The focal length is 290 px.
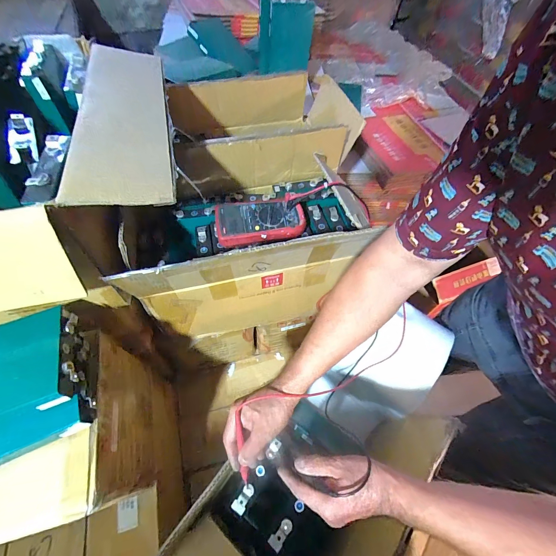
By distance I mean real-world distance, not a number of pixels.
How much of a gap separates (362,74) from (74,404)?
1.627 meters

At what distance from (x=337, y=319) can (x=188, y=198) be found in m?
0.439

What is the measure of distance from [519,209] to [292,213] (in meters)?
0.393

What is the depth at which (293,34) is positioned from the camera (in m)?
0.975

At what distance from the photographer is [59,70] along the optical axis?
577 mm

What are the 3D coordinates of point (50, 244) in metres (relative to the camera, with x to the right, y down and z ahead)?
(-0.268, -0.039, 0.340)

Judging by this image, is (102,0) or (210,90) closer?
(210,90)

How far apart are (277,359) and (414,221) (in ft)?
2.308

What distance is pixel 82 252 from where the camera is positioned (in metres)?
0.391

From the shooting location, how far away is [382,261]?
0.351m

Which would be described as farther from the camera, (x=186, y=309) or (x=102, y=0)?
(x=102, y=0)

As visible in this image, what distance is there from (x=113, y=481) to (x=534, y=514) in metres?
0.495

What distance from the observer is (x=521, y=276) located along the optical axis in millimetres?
251

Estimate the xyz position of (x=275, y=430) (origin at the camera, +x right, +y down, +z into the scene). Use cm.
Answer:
(-0.4, 21.8, 41.3)

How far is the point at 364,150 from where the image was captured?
42.94 inches

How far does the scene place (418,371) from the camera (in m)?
0.618

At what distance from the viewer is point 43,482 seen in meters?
0.374

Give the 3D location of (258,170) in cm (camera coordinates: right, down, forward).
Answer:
(-4.4, -24.0, 64.1)

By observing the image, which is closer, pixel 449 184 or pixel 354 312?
pixel 449 184

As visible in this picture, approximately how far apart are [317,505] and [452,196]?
1.287 ft

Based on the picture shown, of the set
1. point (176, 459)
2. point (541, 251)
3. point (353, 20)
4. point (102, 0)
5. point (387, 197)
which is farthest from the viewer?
point (102, 0)

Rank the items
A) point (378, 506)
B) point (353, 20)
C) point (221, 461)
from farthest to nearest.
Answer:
point (353, 20)
point (221, 461)
point (378, 506)

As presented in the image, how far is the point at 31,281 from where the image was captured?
352mm
